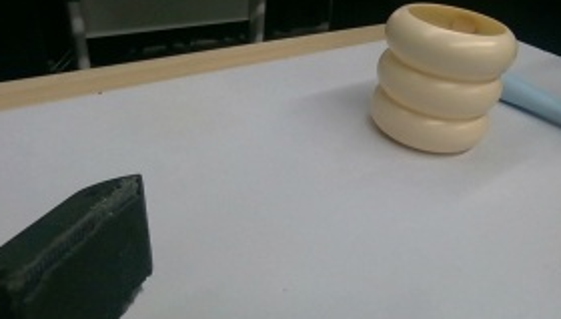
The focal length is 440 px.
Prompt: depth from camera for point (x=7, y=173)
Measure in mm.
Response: It's 286 mm away.

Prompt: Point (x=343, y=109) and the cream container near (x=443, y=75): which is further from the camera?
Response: The more distant is point (x=343, y=109).

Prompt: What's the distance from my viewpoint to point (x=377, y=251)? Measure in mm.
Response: 254 mm or so.

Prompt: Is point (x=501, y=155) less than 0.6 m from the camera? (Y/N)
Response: Y

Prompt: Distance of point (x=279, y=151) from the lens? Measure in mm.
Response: Close to 332 mm.

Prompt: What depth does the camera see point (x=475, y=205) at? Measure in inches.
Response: 11.7 in.

